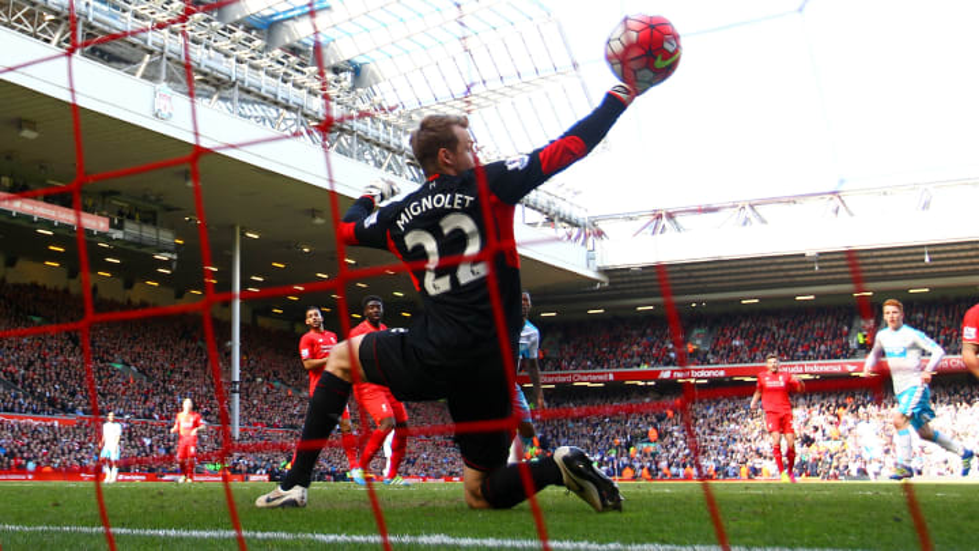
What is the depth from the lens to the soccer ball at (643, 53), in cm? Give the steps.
Edge pixels: (640, 13), (640, 94)
Real size across the line of sight ≈ 29.1 cm
Size in pixels = 94 - 13 = 81 px
Focal length ≈ 880 px
Distance from the camera = focal length × real size / size in pixels = 880 × 29.1 / 81 = 316.1 cm
